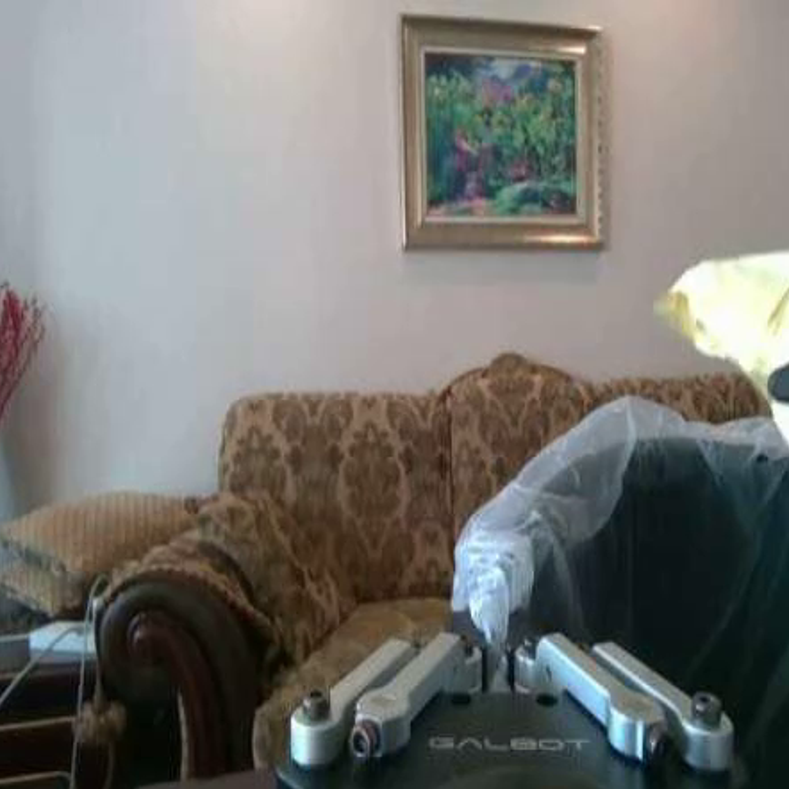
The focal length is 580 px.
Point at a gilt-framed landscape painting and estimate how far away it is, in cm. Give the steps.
Location: (506, 131)
Opposite edges: (402, 132), (604, 132)
Size in pixels = 604 − 402 = 202 px
Actual size ≈ 80.5 cm
Depth = focal length × actual size ÷ size in pixels = 580 × 80.5 ÷ 202 = 231.1 cm
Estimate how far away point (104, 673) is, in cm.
123.8
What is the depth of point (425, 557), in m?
1.886
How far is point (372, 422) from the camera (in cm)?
193.0
